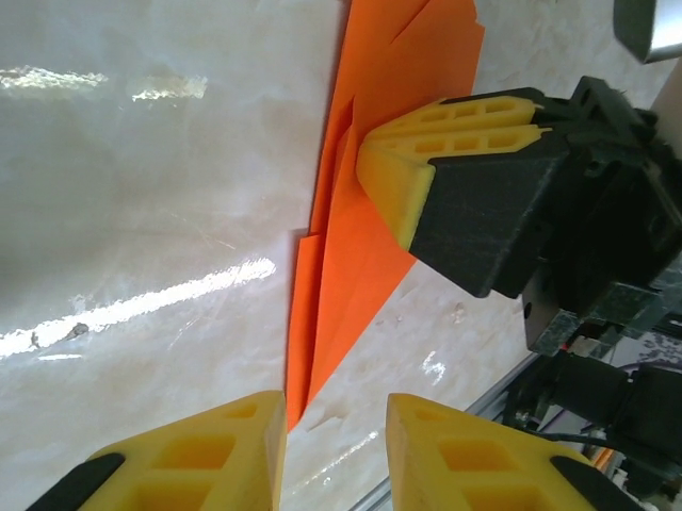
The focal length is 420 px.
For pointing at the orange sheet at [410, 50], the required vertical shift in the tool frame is up.
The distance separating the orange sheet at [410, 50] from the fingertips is 14 centimetres.
